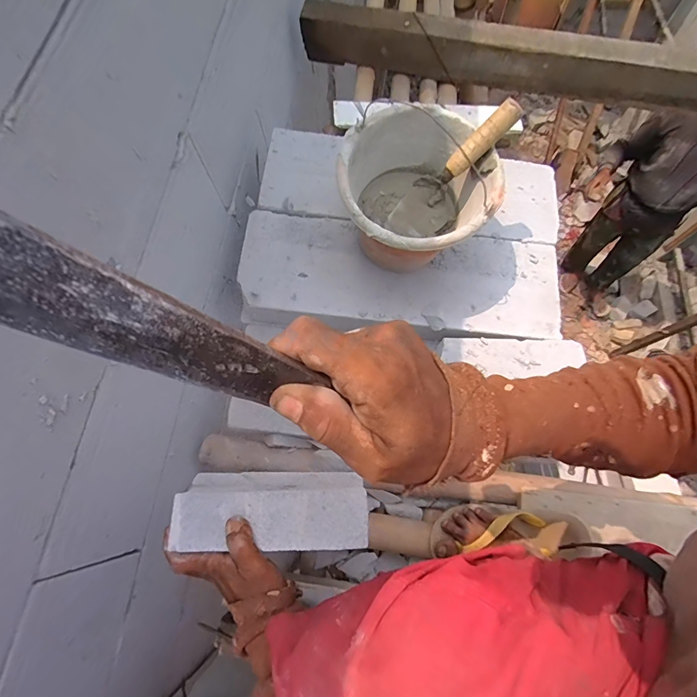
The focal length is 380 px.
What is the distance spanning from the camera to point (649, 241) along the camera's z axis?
2262mm

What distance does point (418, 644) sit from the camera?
0.272 metres

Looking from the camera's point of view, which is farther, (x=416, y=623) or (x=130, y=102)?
(x=130, y=102)

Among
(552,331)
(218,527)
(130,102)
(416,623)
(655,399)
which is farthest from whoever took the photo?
(552,331)

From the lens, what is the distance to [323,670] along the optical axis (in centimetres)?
26.9

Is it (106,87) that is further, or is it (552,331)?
(552,331)

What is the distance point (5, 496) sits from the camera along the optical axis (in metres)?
0.338

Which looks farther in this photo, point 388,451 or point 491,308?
point 491,308

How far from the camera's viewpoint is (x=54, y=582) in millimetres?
405

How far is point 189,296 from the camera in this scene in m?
0.707

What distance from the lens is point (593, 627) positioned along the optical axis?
29.8 centimetres

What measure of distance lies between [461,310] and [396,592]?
0.498 m

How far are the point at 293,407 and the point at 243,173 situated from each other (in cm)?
76.6

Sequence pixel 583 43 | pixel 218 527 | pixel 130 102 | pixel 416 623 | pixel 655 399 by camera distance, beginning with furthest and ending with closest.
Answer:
pixel 583 43
pixel 130 102
pixel 218 527
pixel 416 623
pixel 655 399

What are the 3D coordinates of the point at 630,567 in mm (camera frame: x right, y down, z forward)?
(275, 214, 370)

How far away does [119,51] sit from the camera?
0.424 metres

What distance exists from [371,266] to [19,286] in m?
0.606

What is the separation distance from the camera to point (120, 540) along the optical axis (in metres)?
0.514

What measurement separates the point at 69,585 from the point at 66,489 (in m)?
0.118

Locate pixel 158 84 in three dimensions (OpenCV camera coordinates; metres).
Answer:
(-0.252, -0.350, 0.503)

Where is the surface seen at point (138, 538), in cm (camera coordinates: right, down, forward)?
(-30.5, 27.7, 55.2)

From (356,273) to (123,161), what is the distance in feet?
1.253

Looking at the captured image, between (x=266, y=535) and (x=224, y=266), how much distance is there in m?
0.543
